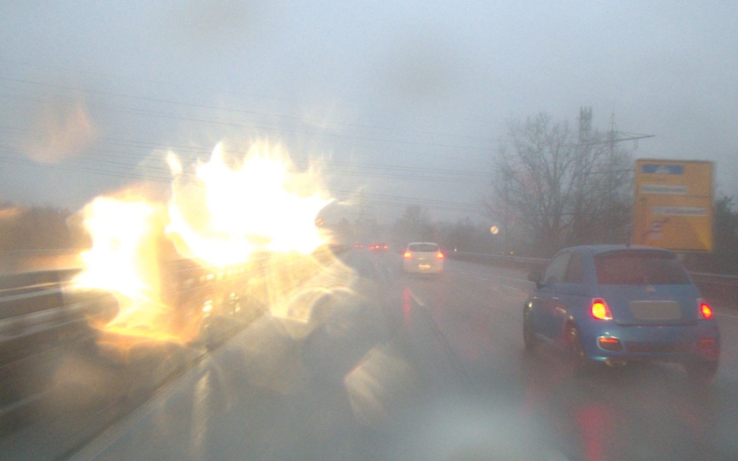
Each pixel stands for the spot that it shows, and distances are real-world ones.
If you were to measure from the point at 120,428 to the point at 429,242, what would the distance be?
22.3m

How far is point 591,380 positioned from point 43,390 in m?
5.26

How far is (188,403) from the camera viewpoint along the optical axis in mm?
6821

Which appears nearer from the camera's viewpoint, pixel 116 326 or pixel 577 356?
pixel 577 356

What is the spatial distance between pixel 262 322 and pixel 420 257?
48.6ft

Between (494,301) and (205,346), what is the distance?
1796 inches

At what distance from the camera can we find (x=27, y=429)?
18.7ft

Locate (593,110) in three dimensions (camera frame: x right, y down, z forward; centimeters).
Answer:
(862, -440, 2641)

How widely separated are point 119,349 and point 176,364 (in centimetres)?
117

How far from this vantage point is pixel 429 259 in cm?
2713

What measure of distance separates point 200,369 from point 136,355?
52.7 inches

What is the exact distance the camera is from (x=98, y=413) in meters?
6.29

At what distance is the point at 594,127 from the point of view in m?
26.3

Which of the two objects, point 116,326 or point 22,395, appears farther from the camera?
point 116,326

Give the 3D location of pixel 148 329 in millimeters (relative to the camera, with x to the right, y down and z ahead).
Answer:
(-3420, 1460, 10864)

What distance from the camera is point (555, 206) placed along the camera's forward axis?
88.2ft

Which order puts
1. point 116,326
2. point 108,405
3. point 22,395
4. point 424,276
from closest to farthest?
point 22,395, point 108,405, point 116,326, point 424,276

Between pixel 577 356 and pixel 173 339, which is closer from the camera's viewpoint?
pixel 577 356

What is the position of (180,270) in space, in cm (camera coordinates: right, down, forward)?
(-441, 89, 1644)

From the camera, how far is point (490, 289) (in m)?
54.0

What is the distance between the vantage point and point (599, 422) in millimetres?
6548

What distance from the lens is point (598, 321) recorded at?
6.76 m

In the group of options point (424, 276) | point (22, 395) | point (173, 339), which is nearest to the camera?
point (22, 395)
